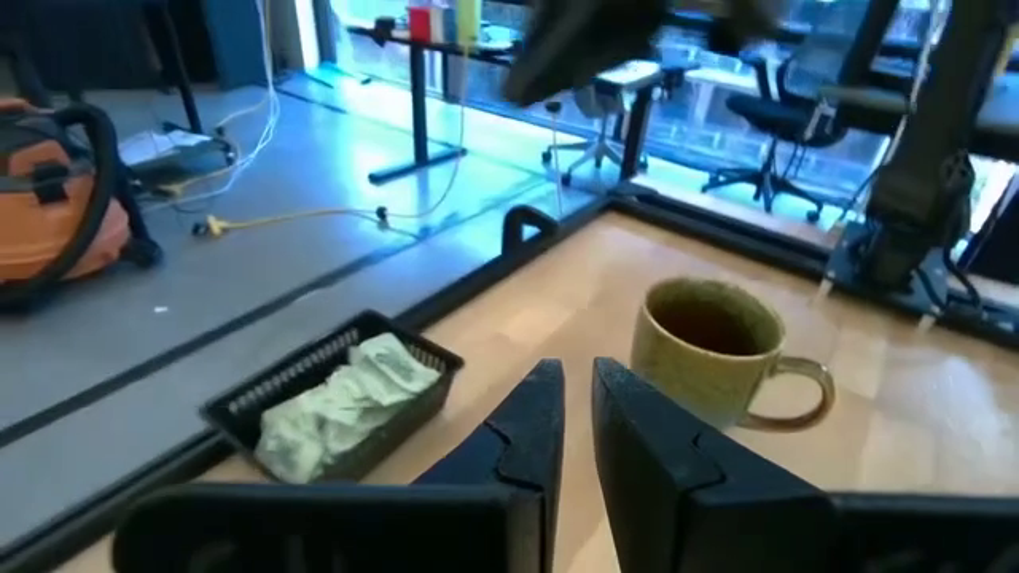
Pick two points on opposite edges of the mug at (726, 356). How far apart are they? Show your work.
Actual size: about 15.0 cm
Endpoints: (643, 301), (821, 420)
Apparent size = sqrt((821 - 643)^2 + (420 - 301)^2) = 214 px
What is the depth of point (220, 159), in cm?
297.6
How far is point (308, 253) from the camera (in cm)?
226.0
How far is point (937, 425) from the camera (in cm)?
45.2
